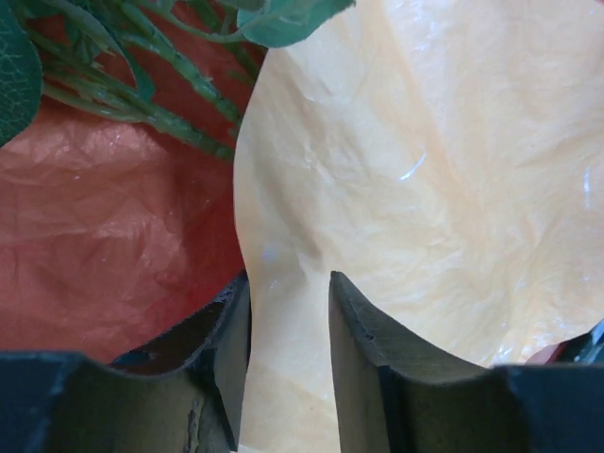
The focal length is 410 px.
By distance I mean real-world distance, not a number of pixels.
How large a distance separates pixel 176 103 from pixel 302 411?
0.135 meters

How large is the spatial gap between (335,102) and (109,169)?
84 millimetres

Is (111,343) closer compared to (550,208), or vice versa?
(111,343)

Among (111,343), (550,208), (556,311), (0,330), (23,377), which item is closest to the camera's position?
(23,377)

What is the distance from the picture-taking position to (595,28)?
21.5cm

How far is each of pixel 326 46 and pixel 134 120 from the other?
70mm

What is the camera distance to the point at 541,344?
276 millimetres

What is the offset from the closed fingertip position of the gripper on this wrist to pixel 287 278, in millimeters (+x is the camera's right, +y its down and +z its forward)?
(-2, 2, 12)

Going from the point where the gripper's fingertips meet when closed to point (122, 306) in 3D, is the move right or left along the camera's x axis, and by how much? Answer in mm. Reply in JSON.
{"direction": "left", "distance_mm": 63}

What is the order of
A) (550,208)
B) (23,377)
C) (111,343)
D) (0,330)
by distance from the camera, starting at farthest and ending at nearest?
(550,208) → (111,343) → (0,330) → (23,377)

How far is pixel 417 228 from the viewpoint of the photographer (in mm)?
186

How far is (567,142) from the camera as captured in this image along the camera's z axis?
8.85 inches

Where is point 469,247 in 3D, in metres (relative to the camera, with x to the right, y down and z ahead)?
(0.084, 0.011, 0.205)

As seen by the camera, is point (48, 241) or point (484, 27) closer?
point (48, 241)

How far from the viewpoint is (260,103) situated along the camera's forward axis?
0.456 ft

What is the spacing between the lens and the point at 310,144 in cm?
15.1

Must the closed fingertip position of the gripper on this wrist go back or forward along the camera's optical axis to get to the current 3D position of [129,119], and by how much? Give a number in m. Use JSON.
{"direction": "back", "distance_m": 0.022}

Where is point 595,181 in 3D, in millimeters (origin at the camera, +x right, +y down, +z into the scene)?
(172, -26, 239)

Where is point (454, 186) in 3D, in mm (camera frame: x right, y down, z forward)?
(74, -19, 198)

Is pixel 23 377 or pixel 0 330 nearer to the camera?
pixel 23 377

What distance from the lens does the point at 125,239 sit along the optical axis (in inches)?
5.68

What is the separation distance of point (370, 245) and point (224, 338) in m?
0.103

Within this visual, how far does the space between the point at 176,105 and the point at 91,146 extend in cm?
3.3

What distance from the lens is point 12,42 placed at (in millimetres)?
87

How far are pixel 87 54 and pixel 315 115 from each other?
0.074m

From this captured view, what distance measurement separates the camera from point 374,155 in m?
0.163

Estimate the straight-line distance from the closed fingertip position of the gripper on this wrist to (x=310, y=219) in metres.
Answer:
0.025
